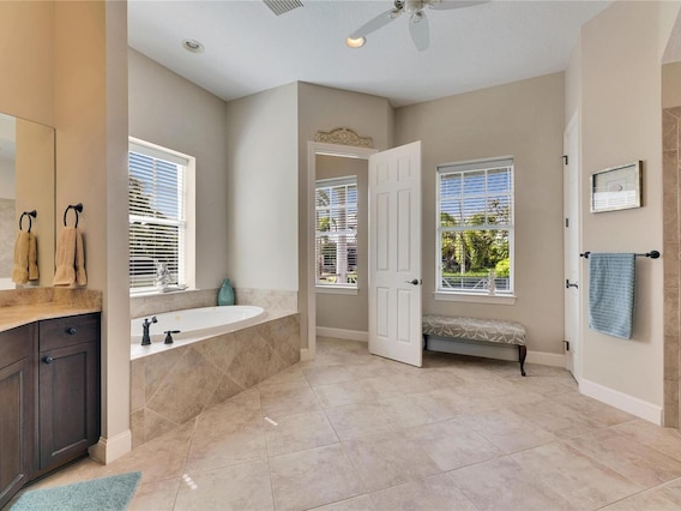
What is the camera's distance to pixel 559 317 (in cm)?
333

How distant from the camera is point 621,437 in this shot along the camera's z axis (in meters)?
2.02

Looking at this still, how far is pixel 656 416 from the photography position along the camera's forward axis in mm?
2172

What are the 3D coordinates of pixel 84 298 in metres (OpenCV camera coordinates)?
(-1.51, 0.25, 1.97)

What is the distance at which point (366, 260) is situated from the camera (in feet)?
14.4

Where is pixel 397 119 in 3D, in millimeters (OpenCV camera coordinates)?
(734, -1742, 4180)

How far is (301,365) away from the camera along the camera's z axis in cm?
343

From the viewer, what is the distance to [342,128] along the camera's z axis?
372 centimetres

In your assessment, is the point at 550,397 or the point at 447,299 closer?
the point at 550,397

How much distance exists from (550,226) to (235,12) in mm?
3469

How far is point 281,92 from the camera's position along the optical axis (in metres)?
3.66

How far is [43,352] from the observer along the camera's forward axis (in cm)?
169

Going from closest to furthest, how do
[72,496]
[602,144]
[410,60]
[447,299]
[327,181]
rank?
[72,496]
[602,144]
[410,60]
[447,299]
[327,181]

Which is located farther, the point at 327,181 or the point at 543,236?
the point at 327,181

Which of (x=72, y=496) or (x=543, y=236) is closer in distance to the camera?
(x=72, y=496)

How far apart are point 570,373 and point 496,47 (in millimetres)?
3123

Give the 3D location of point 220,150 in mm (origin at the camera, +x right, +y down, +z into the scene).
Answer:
(-1439, -1257, 3962)

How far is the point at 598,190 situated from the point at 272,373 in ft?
10.5

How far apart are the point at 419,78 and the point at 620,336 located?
9.76ft

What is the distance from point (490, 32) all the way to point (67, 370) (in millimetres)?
3812

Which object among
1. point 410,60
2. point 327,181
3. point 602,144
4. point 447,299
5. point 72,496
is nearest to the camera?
point 72,496

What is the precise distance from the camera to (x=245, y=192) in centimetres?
390

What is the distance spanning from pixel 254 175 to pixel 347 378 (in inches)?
96.7
